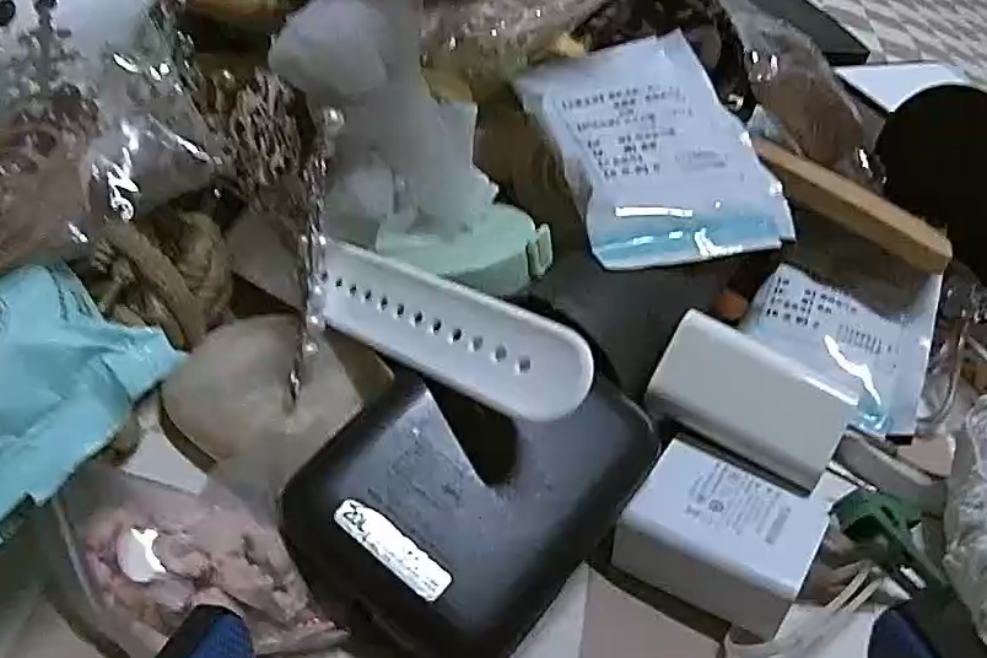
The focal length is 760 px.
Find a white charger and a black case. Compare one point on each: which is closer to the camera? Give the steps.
White charger: at (718, 382), depth ~ 18.2 cm
Black case: at (506, 538), depth ~ 15.2 cm
Comparison: 15.2 < 18.2
Closer to the camera: black case
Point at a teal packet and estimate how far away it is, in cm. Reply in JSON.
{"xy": [28, 366], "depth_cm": 11.3}
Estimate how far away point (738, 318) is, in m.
0.242
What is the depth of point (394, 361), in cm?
17.5
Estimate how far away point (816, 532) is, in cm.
17.0
